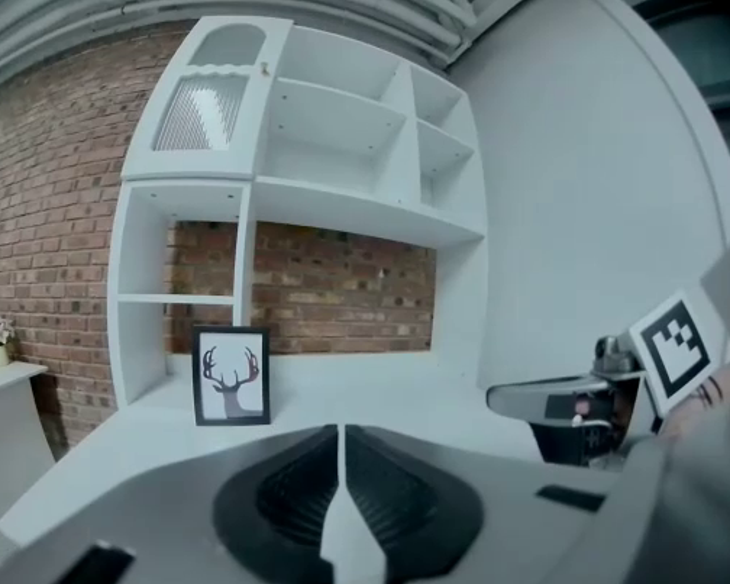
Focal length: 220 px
The spot at (403, 384) has a depth from the camera of 682mm.
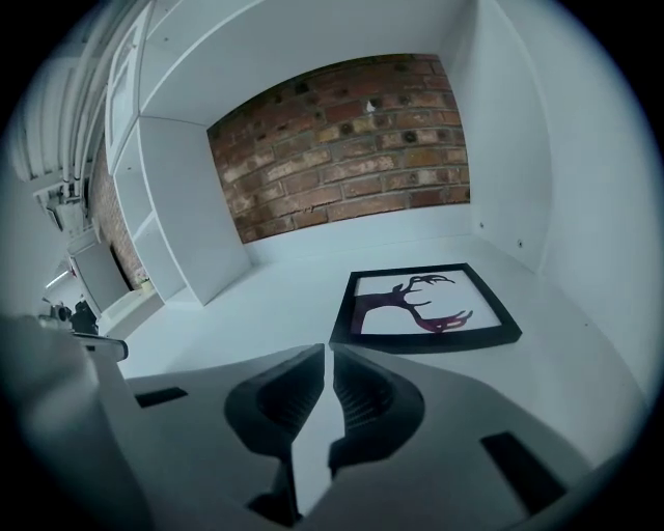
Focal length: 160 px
The spot at (450, 196) has a depth from the camera of 383mm.
